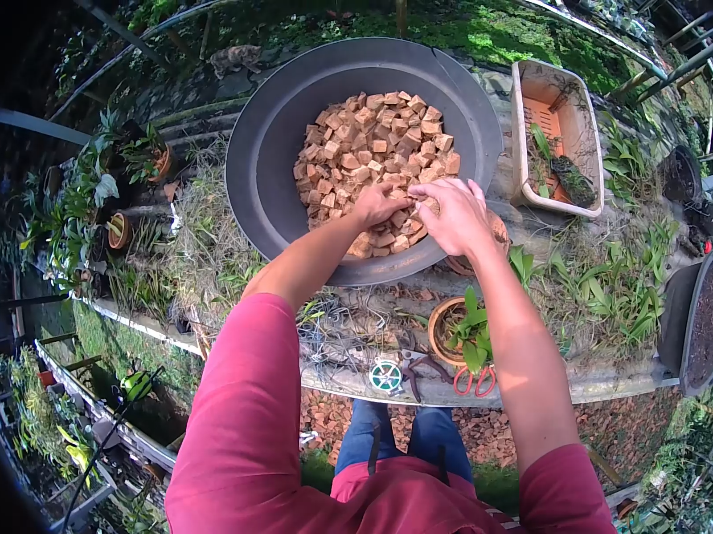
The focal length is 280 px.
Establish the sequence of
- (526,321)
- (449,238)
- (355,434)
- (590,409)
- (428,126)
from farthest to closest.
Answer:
1. (590,409)
2. (355,434)
3. (428,126)
4. (449,238)
5. (526,321)

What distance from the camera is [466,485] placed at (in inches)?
16.84

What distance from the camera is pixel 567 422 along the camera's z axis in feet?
0.652

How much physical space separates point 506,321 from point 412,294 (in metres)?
0.405

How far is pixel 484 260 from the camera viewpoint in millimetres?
321

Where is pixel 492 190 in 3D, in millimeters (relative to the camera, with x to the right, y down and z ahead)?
(371, -216, 672)

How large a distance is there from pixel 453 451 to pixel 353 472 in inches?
10.31

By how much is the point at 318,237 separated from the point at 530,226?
2.002ft

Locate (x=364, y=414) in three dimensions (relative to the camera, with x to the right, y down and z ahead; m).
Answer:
(0.015, 0.438, 0.731)

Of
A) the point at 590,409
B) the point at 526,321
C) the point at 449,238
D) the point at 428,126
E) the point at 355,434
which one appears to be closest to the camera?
the point at 526,321

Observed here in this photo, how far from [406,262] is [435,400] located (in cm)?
45.6

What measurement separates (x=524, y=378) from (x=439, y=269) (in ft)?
1.524

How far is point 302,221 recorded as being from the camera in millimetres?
620

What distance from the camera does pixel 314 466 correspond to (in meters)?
1.298

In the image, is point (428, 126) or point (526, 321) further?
point (428, 126)

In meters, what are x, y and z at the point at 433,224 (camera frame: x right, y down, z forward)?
(0.107, -0.061, 0.373)

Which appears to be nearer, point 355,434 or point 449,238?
point 449,238

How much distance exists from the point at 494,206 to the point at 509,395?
1.776ft

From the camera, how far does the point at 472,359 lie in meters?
0.468

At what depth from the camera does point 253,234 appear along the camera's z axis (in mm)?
444

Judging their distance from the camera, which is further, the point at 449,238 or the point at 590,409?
the point at 590,409

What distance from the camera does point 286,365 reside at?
232 mm

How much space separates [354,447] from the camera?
58.7cm
